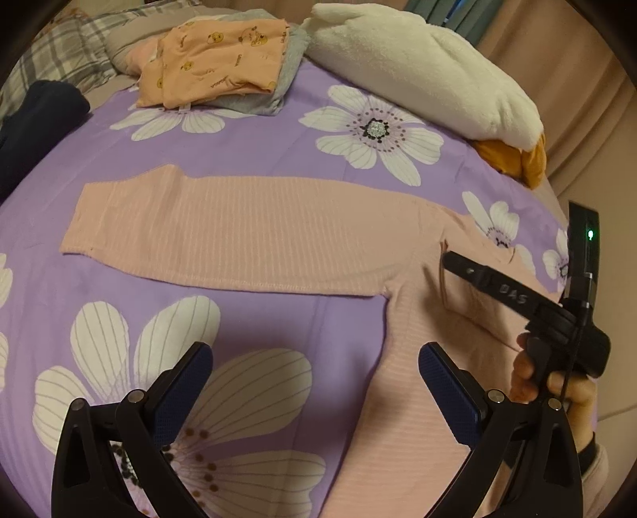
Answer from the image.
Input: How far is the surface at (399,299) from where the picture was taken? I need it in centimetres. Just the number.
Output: 21.6
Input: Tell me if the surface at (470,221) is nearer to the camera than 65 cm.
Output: Yes
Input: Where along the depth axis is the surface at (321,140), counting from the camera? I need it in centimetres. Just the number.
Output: 32.4
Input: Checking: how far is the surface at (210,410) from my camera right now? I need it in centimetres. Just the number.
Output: 13.5
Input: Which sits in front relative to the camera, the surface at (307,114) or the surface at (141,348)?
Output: surface at (141,348)
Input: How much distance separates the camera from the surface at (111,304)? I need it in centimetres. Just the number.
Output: 14.4
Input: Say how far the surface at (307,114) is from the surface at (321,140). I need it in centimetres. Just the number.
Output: 9.1
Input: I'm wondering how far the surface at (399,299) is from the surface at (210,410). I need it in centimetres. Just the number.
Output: 18.1
